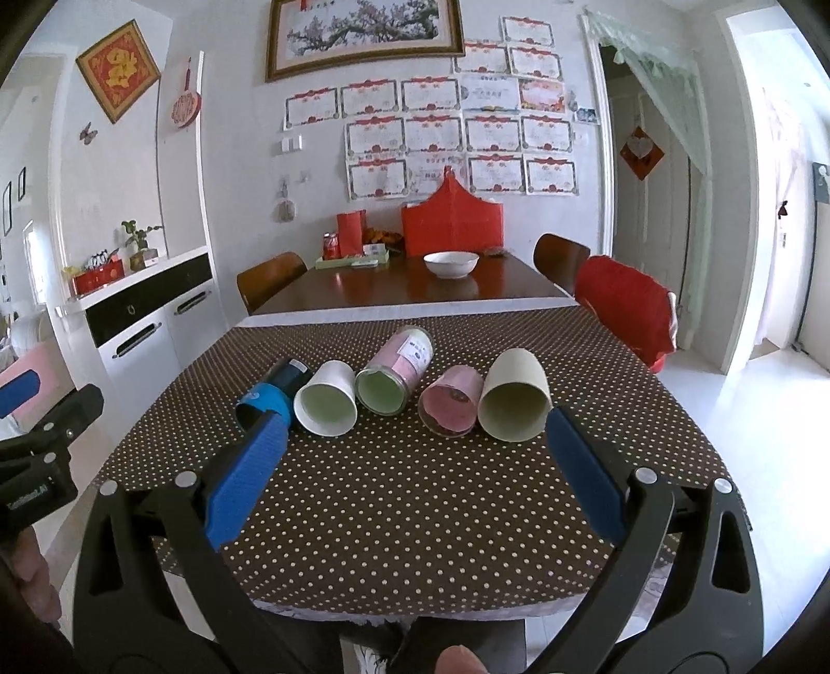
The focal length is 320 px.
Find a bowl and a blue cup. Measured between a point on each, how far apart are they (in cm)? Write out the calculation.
Bowl: pixel (447, 265), depth ~ 92.0 cm
Blue cup: pixel (275, 392), depth ~ 34.3 cm
Gap across the image ~ 35.3 cm
Depth gap = 92.0 - 34.3 = 57.7 cm
Straight-line distance = sqrt(gap across the image**2 + depth gap**2) = sqrt(35.3**2 + 57.7**2) = 67.6 cm
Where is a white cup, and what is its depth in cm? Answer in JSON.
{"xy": [324, 403], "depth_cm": 36.5}
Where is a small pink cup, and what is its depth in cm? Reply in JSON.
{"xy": [447, 406], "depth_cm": 36.4}
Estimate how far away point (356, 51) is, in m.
1.10
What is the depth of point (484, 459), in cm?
31.0
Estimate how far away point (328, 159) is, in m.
1.33
